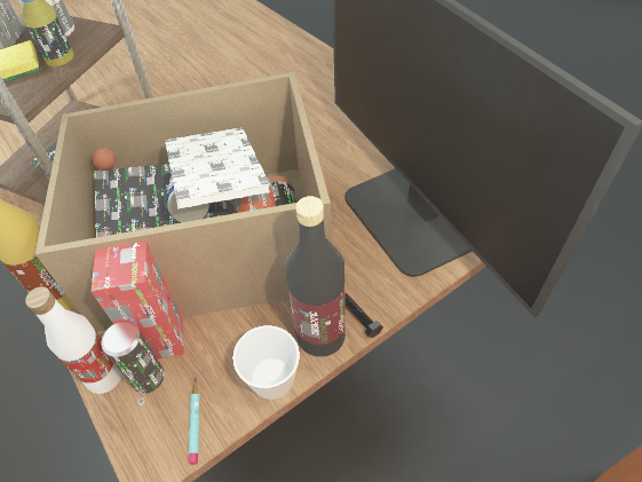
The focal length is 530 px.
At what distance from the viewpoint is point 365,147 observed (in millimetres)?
1081

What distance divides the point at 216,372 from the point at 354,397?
0.781 m

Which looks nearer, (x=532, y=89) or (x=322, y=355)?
(x=532, y=89)

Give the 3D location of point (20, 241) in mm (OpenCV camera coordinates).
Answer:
(-435, 1, 722)

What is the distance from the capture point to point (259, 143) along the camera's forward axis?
0.976 metres

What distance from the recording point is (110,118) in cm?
86.3

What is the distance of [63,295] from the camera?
33.13 inches

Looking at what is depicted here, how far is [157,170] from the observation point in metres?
0.894

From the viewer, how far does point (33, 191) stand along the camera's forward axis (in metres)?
1.025

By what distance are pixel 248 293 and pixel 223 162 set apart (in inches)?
8.29

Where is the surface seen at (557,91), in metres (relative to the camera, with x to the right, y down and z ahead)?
(0.231, -0.148, 0.553)

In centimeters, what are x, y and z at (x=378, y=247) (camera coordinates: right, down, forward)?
(9.6, 1.1, 92.9)

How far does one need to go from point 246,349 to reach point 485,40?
50.0cm

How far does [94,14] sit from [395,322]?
128.6 cm

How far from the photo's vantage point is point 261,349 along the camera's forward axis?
2.582 ft

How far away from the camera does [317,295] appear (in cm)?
67.2

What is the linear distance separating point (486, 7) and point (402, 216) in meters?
2.118

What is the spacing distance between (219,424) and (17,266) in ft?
1.248

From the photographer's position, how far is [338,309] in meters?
0.723
